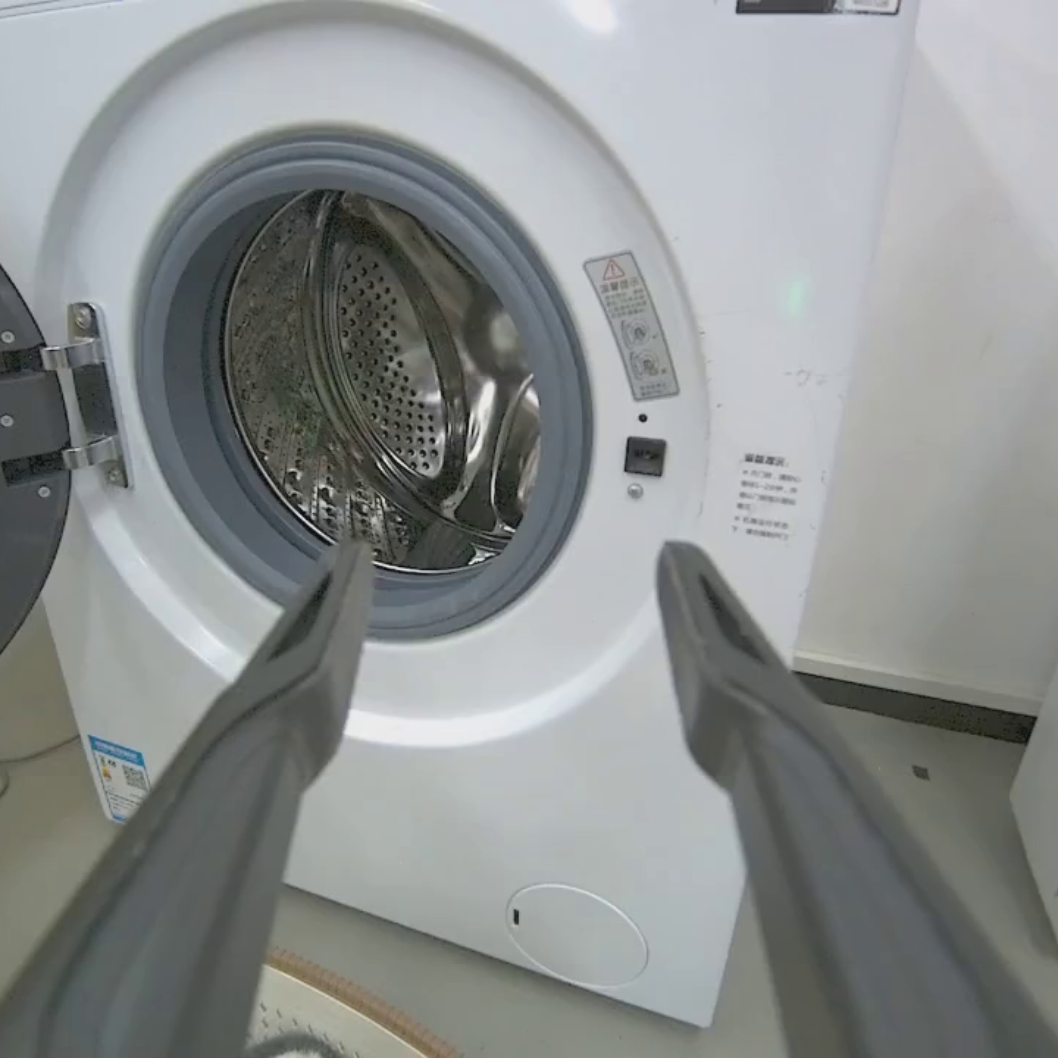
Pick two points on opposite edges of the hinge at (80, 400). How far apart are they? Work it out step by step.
True span ≈ 11.3 cm
Edge pixels: (67, 311), (91, 465)
Span in the image = √((91 - 67)² + (465 - 311)²) = 156 px
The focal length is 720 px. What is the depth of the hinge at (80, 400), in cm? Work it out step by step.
Distance from the camera = focal length · true span / span in the image = 720 · 11.3 / 156 = 52.2 cm
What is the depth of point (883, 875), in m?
0.06
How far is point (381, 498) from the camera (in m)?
0.88
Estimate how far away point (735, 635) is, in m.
0.09
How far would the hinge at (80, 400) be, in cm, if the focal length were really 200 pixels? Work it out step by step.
Distance from the camera = focal length · true span / span in the image = 200 · 11.3 / 156 = 14.5 cm
